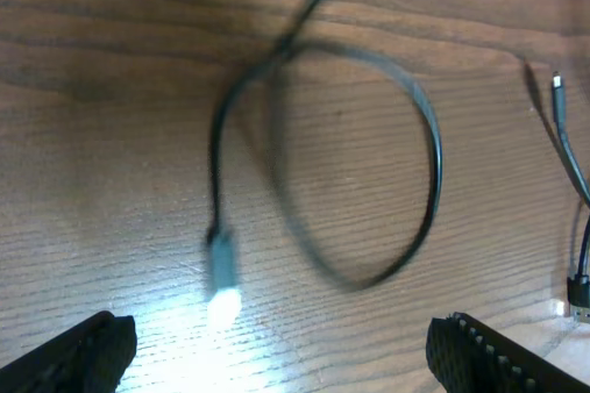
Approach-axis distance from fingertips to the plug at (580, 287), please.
146 millimeters
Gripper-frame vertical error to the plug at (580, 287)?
103 millimeters down
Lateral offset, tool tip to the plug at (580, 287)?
215 millimeters right
